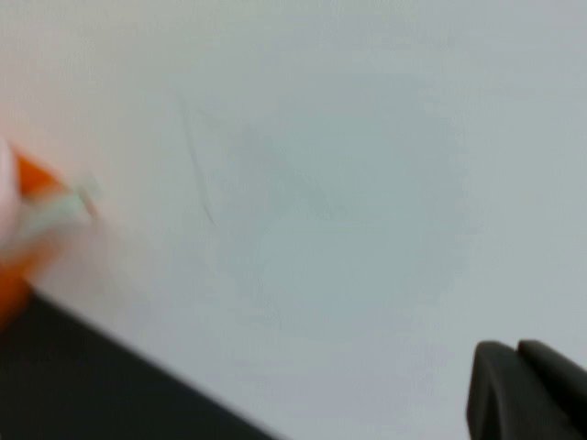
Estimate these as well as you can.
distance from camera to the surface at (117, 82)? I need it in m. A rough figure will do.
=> 0.50
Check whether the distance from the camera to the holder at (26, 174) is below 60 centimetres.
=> yes
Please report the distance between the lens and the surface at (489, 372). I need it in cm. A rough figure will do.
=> 11
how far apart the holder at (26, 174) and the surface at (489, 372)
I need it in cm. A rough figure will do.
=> 45
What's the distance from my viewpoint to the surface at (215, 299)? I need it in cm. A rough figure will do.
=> 54
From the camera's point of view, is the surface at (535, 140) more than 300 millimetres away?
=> yes
